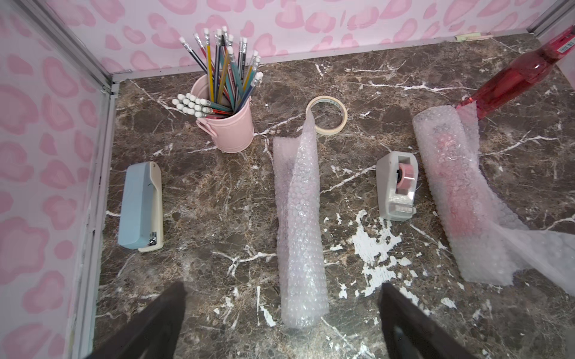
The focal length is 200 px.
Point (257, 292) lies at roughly 0.346 m from the camera.
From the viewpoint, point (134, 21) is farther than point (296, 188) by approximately 0.070 m.
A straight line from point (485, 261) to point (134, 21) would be 0.759 m long.
